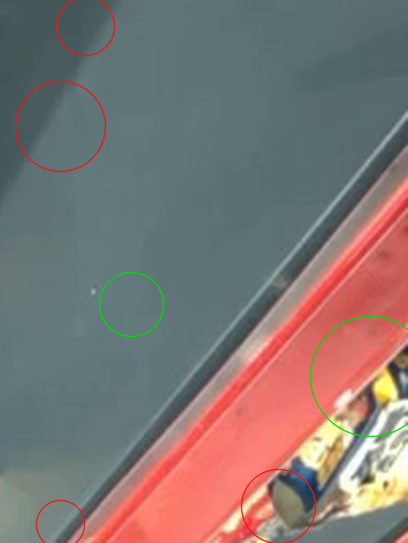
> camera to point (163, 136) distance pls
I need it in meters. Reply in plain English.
The z-distance from the camera to point (163, 136) is 0.314 m.
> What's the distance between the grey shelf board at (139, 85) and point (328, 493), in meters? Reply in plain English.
Measured in 3D, the distance from the grey shelf board at (139, 85) to point (328, 493) is 0.297 m.
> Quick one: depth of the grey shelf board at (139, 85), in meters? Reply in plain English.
In camera coordinates, the grey shelf board at (139, 85) has a depth of 0.323 m.
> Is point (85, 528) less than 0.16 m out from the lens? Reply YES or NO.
NO
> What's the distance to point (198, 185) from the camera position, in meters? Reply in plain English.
In camera coordinates, point (198, 185) has a depth of 0.303 m.
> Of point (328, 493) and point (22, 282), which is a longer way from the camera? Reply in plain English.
Given point (328, 493) and point (22, 282), the farther one from the lens is point (328, 493).
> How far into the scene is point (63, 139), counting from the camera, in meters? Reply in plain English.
From where the picture was taken, point (63, 139) is about 0.348 m away.
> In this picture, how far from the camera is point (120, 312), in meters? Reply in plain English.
The camera is separated from point (120, 312) by 0.326 m.
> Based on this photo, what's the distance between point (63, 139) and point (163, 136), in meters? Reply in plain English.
The estimated distance from point (163, 136) to point (63, 139) is 0.054 m.
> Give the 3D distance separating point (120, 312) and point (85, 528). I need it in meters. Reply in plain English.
The distance separating point (120, 312) and point (85, 528) is roughly 0.089 m.
